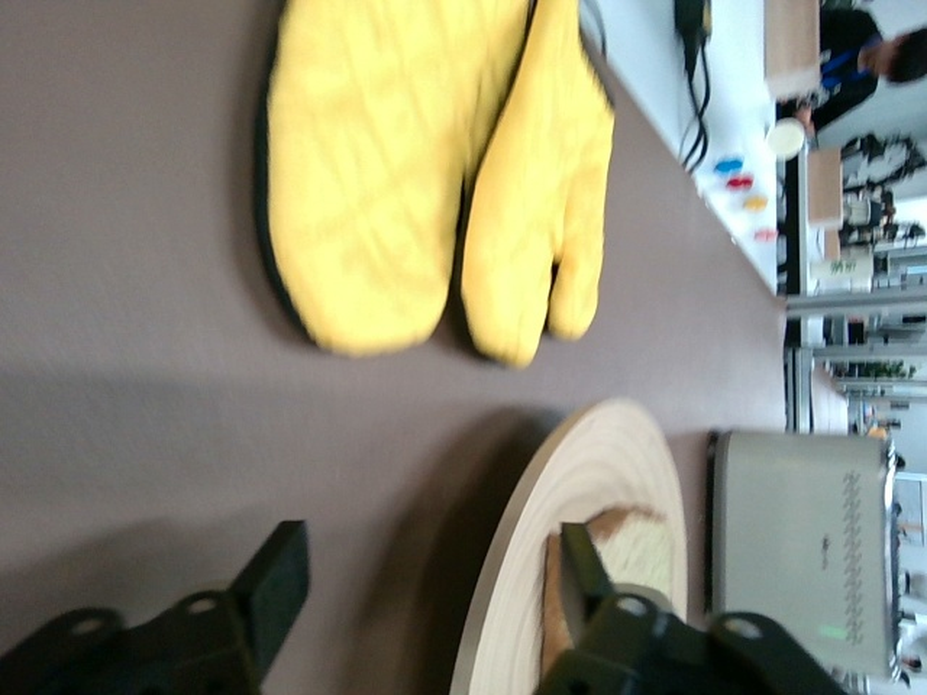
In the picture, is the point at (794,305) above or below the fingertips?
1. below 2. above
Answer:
2
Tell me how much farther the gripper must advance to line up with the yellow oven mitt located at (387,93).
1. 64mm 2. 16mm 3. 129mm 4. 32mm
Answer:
1
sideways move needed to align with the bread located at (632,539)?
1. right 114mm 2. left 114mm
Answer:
1
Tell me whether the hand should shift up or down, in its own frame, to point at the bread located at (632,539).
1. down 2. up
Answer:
1
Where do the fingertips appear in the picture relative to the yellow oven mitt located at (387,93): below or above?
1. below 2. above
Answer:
1
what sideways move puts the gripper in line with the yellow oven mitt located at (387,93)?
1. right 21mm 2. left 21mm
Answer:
2
